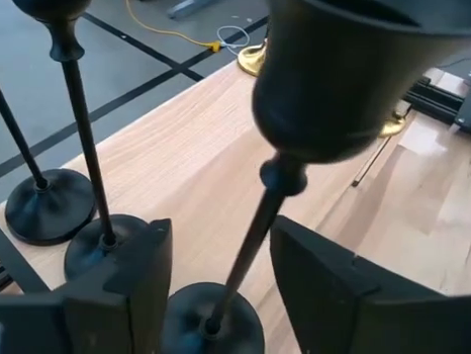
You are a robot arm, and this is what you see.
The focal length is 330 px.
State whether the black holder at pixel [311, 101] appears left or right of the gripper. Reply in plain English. Right, as far as I can tell.
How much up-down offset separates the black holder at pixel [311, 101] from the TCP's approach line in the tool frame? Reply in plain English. Nudge it 1.9 in up.
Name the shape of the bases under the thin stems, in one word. Round
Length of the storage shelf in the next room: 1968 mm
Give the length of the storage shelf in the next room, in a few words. 1968 mm
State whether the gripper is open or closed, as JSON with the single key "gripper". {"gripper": "open"}
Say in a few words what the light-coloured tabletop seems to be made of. Wood, or a wood-look surface
